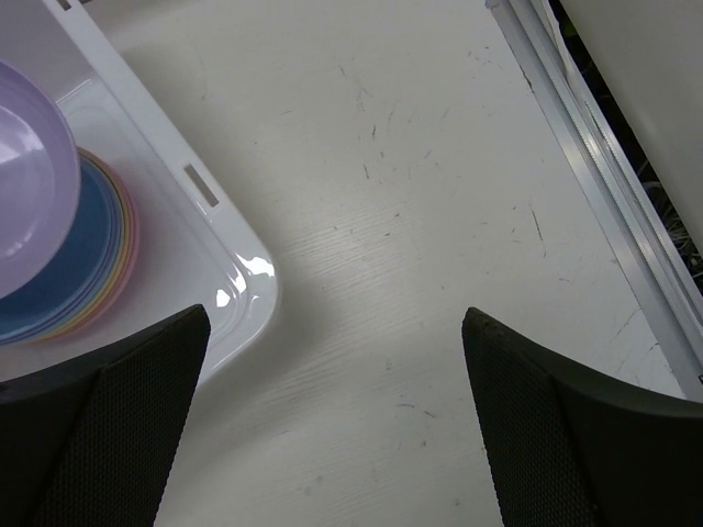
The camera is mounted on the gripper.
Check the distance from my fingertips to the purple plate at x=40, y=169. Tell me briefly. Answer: Around 11.9 inches to the purple plate at x=40, y=169.
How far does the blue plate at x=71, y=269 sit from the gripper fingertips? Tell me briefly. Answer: About 12.8 inches.
